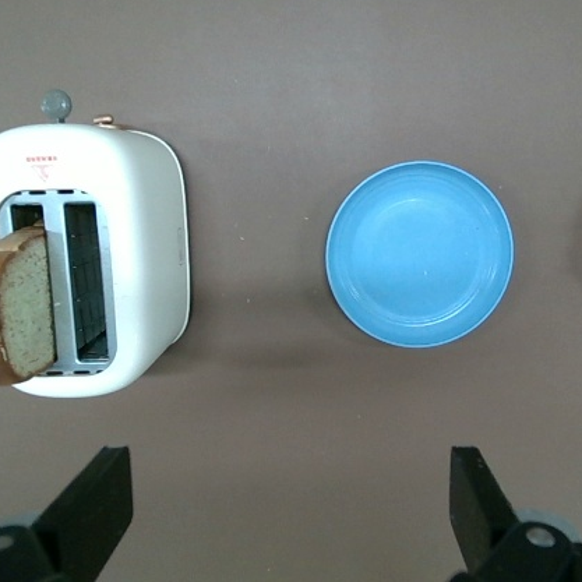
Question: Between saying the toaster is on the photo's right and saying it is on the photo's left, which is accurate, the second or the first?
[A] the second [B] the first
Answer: [A]

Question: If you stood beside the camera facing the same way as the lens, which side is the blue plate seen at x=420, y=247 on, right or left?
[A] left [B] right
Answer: [B]

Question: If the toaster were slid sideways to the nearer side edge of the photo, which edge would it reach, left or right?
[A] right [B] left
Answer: [B]

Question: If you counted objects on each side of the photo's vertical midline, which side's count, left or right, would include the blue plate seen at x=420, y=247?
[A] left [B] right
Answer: [B]

